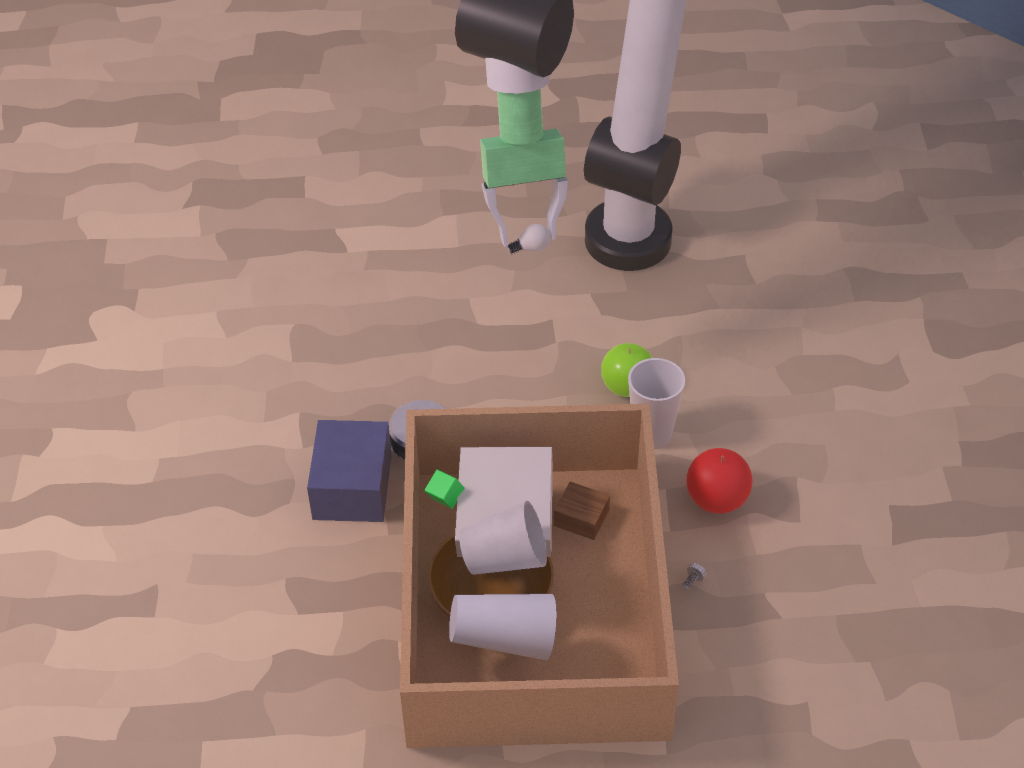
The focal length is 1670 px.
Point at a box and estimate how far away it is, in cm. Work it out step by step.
Position in the image: (504, 485)
Edge pixels: (457, 502), (551, 502)
Span in the image = 551 - 457 = 94 px
True span ~ 11.3 cm
Depth = focal length * true span / span in the image = 1670 * 11.3 / 94 = 200.8 cm
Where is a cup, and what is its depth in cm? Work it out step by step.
Position in the image: (659, 393)
Edge pixels: (630, 396), (677, 409)
Span in the image = sqrt((677 - 630)**2 + (409 - 396)**2) = 49 px
True span ~ 6.2 cm
Depth = focal length * true span / span in the image = 1670 * 6.2 / 49 = 211.3 cm
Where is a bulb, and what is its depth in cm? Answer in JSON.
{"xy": [531, 239], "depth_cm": 203.4}
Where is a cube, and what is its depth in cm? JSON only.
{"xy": [444, 489], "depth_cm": 199.0}
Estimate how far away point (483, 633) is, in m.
1.867
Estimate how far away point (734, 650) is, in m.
1.969
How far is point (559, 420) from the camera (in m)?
2.069
